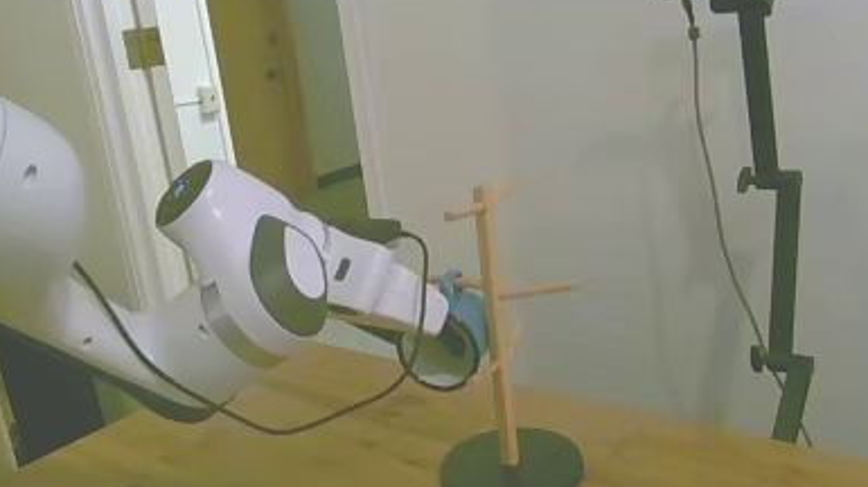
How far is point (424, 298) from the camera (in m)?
0.806
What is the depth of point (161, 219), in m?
0.724
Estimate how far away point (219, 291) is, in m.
0.682
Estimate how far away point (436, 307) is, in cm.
81.5
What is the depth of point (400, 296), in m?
0.790
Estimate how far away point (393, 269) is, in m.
0.797
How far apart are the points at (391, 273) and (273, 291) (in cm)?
14.7
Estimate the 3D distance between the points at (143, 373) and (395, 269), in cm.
23.2
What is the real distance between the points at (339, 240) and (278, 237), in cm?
10.4
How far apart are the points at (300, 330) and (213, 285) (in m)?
0.076
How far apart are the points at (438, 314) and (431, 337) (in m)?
0.064
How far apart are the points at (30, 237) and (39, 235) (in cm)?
0.5
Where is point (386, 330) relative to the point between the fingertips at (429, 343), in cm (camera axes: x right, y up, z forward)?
-4.7, 1.4, 0.8
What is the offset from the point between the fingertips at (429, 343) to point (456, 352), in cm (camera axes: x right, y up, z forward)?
2.8, -0.5, -4.1
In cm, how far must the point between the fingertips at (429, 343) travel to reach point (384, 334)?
5.0
